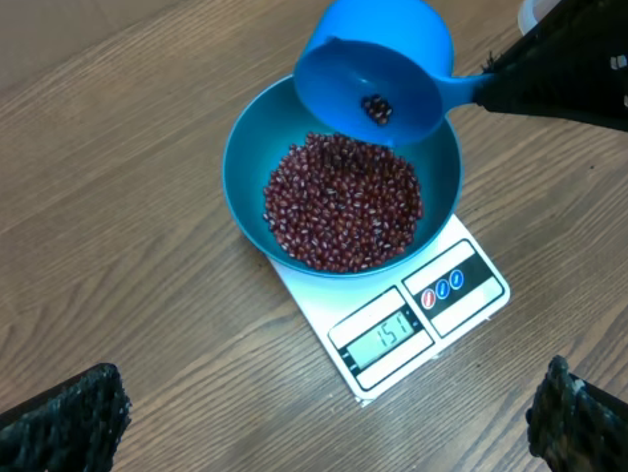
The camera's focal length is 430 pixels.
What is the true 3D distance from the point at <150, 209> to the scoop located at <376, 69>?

About 26.8 centimeters.

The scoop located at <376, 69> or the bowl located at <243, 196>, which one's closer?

The scoop.

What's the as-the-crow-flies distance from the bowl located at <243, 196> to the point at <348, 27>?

About 15.5 centimeters.

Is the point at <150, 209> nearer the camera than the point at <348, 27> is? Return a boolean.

False

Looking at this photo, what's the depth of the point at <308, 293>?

About 35.1 centimeters.

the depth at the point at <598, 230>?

About 37.1 centimeters.

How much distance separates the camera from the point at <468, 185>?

About 39.7 centimeters.

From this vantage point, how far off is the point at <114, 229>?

About 41.0 centimeters.

